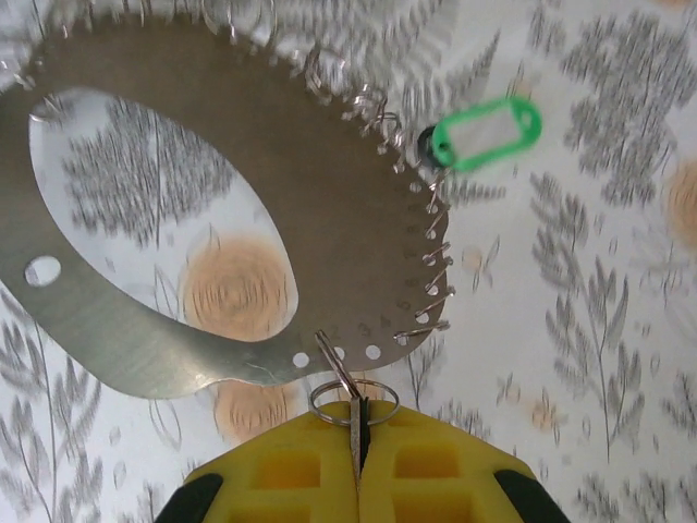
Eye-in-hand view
<question>From this vantage point, how far off is the spot at pixel (61, 290) (centimetres)? No need to be exact. Answer in JSON.</question>
<answer>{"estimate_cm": 15}</answer>
<question>What's the spatial distance between the spot at pixel (537, 35) and the thin key at (355, 430) (centimetres)? No need to be exact. Answer in JSON.</question>
<answer>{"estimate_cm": 18}</answer>
<question>nearer the camera? the spot at pixel (473, 240) or the thin key at (355, 430)
Answer in JSON.</question>
<answer>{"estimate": "thin key at (355, 430)"}</answer>
